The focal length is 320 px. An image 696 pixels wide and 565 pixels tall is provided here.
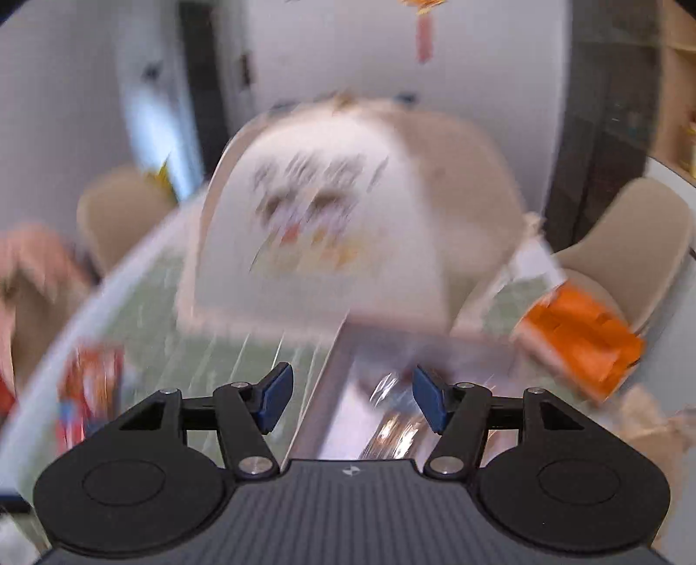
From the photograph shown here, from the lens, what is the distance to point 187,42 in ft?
7.423

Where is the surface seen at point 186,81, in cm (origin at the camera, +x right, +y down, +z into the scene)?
(-163.7, -208.4, 240.1)

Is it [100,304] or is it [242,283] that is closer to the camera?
[242,283]

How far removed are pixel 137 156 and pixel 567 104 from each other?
3043 mm

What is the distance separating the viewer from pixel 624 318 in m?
0.816

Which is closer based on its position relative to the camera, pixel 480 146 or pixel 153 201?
pixel 480 146

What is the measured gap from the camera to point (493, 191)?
1.740 ft

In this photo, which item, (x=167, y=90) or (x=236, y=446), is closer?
(x=236, y=446)

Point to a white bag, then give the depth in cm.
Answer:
[322, 226], 40.0 cm

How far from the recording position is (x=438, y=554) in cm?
3.5

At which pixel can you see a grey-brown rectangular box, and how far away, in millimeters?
(343,391), 348 millimeters

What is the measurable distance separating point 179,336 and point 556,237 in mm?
1950

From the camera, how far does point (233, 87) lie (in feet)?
10.917

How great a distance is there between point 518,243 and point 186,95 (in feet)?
10.796

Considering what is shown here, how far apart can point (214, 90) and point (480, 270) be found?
3855 millimetres

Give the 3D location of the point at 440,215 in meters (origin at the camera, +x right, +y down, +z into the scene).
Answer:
(0.112, -0.097, 0.392)

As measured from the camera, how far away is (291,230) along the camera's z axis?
1.334ft

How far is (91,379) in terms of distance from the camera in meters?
0.316

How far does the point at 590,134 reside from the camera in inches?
44.82
